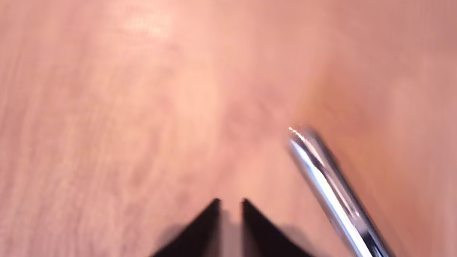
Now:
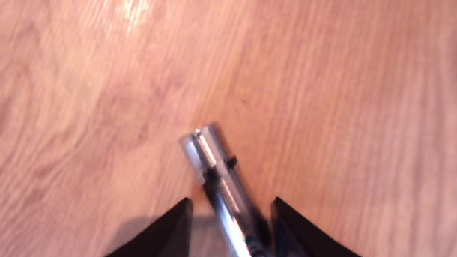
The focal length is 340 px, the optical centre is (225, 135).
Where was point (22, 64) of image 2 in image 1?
[156, 96]
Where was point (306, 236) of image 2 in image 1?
on the gripper
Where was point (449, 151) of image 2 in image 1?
out of view
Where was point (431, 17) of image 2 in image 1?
out of view
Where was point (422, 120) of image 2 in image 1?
out of view
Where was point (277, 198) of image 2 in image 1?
on the gripper
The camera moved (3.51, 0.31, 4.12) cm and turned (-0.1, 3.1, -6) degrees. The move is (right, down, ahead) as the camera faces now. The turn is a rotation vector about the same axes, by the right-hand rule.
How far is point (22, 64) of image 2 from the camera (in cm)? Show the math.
Match in image 1: (156, 96)
Lens distortion: small
With the camera's turn undone = (156, 96) rotated by (0.1, -3.1, 6) degrees = (141, 87)
Shift in x = 141 − 22 = 119 px
Pixels from centre = 141 − 225 = -84 px
Depth = (focal length × move right − pixels from centre × move ahead) ÷ shift = (340 × 3.51 − (-84) × 4.12) ÷ 119 = (1193.4 − (-346.08)) ÷ 119 = 1539.48 ÷ 119 = 12.9 cm
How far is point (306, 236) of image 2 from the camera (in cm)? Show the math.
Match in image 1: it moves with the camera, so can't triangulate
Depth ≈ 9.8 cm
